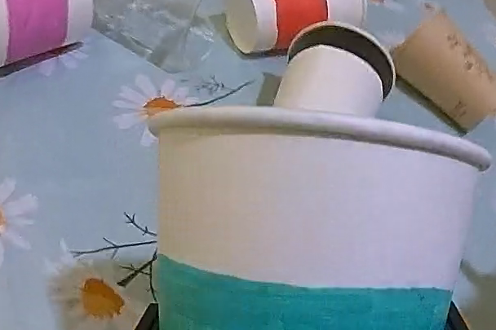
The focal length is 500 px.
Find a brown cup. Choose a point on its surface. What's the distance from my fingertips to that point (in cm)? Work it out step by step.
Where the fingertips would meet: at (304, 317), depth ≈ 13.1 cm
Brown cup: at (435, 59), depth ≈ 37.5 cm
Ahead = object depth - fingertip depth = 37.5 - 13.1 = 24.4 cm
Right of the fingertips ≈ 10.1 cm
Down from the fingertips ≈ -13.4 cm
Total distance = √(ahead² + right² + down²) = √(24.4² + 10.1² + (-13.4)²) = 29.6 cm
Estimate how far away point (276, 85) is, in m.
0.36
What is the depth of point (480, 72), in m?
0.37
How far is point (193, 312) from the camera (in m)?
0.08
